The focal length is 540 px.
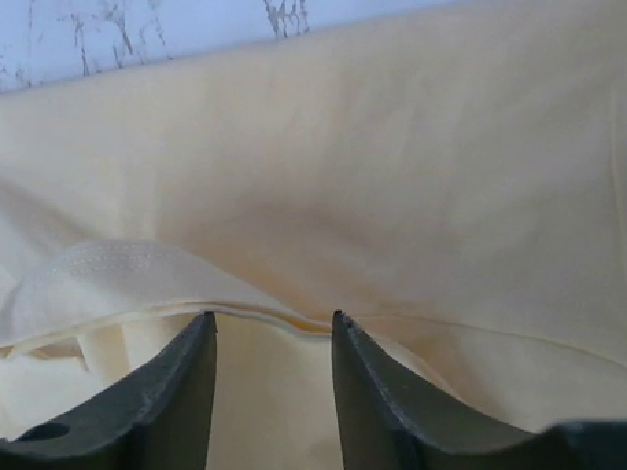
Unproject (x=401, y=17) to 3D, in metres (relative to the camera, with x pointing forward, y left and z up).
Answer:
(0.185, -0.029, 0.073)

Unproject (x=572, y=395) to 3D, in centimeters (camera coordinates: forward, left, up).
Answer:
(16.7, -8.0, -4.9)

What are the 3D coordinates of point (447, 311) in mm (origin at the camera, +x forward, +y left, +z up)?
(183, -45, -26)

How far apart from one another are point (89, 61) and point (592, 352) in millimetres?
239

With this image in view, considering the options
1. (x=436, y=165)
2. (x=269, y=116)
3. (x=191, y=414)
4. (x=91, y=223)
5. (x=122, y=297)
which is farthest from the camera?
(x=91, y=223)

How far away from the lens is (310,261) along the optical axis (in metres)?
0.204

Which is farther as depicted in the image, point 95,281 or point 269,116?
point 269,116

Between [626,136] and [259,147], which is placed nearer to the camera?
[626,136]

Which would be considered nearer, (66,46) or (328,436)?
(328,436)

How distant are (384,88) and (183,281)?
95mm

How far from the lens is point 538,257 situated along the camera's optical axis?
0.557 feet

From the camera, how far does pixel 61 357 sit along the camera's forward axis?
0.255 metres

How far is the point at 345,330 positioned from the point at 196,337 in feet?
0.117

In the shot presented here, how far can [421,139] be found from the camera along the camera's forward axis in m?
0.183

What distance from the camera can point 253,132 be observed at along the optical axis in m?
0.212

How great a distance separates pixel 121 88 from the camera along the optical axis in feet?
0.789

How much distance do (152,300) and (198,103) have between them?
0.100m

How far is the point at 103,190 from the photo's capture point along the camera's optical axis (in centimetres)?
25.0

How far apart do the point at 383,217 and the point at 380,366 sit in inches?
3.65

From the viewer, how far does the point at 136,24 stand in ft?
0.773

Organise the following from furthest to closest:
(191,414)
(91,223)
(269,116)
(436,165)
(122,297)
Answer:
(91,223)
(269,116)
(436,165)
(122,297)
(191,414)

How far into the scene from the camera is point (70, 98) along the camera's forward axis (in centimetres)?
25.5

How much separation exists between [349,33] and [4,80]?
0.197 metres
